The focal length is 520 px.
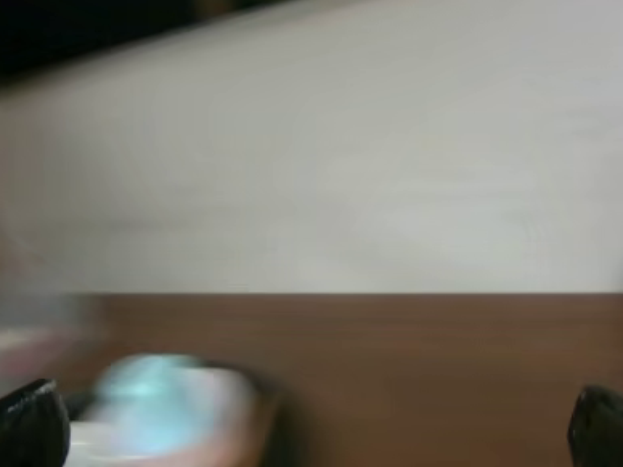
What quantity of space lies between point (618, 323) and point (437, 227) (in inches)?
8.58

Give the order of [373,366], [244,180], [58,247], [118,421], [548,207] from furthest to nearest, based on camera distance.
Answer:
[58,247] > [244,180] > [548,207] > [373,366] > [118,421]

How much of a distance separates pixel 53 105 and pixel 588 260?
0.819 m

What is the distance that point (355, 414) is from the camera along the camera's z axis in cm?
46.9

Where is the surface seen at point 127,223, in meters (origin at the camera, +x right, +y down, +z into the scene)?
(-0.308, -0.017, 0.872)

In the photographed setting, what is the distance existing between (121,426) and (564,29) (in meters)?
0.547

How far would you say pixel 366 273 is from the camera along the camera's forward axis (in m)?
0.709

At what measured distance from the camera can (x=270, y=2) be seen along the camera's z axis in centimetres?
59.7

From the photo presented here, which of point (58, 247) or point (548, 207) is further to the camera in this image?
point (58, 247)

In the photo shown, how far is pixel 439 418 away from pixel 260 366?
0.708 feet

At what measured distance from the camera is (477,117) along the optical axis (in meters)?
0.575

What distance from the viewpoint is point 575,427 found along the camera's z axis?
0.309 ft

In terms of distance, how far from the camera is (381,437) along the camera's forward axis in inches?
17.12

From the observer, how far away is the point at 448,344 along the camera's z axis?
54.9 centimetres

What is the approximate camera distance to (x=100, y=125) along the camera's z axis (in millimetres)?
823

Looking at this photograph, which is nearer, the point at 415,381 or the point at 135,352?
the point at 415,381

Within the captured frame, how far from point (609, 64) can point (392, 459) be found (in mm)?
422

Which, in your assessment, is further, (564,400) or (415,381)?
(415,381)

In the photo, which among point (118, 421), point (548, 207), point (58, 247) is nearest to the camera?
point (118, 421)

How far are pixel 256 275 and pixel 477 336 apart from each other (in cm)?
35.6

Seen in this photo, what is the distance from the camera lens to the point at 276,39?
644 millimetres

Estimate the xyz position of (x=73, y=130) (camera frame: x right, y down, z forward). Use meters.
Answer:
(-0.393, -0.170, 0.851)

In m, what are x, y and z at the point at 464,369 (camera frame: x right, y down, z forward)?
(0.146, 0.130, 0.500)
